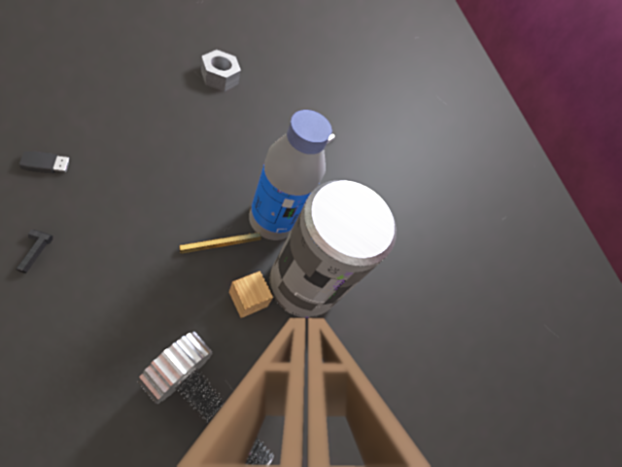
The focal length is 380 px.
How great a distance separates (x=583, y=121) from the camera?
0.606 meters

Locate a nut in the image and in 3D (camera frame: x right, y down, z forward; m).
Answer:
(219, 77), at (-0.102, -0.174, 0.426)

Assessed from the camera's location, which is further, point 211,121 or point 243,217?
point 211,121

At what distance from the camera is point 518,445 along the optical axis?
1.118ft

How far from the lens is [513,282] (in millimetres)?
432

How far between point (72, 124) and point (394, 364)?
374 millimetres

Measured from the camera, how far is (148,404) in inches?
10.75

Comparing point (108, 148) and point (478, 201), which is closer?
point (108, 148)

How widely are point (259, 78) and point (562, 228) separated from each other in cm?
43.6

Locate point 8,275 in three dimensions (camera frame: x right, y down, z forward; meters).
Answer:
(-0.227, 0.032, 0.286)

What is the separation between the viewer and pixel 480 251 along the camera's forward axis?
0.440m

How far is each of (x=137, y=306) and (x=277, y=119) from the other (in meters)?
0.258

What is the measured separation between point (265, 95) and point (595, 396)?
0.483 meters

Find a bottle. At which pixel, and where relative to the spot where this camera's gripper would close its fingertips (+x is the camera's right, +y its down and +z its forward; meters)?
(290,175), offset (-0.015, -0.069, 0.181)

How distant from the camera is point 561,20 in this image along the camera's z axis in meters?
0.633

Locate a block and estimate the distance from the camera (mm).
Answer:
(250, 294), 308 mm

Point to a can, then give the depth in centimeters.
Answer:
(331, 247), 23.6 centimeters

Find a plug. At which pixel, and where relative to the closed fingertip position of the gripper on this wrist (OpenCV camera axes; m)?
(43, 162), offset (-0.229, -0.087, 0.222)

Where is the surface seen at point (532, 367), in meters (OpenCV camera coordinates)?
(0.223, 0.135, 0.385)

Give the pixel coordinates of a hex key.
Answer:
(34,249)

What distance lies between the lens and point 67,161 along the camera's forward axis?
1.106 feet

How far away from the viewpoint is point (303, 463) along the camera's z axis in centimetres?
28.4

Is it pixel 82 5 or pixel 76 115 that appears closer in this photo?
pixel 76 115
